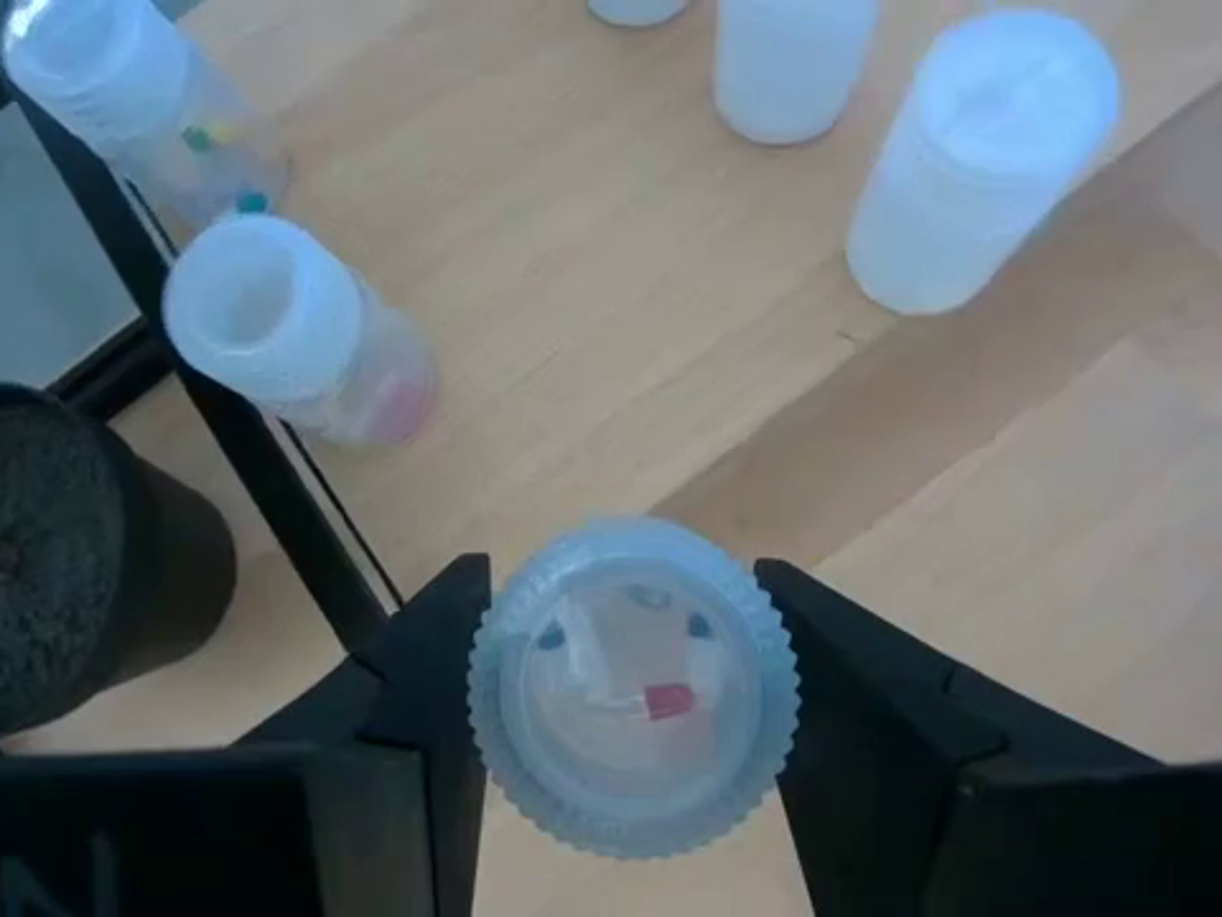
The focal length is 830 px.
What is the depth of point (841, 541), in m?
0.323
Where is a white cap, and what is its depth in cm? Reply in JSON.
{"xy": [260, 294], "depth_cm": 14.9}
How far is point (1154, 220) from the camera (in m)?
0.326
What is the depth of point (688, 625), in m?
0.085
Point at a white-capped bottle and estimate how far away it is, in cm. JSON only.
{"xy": [793, 42], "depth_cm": 16.3}
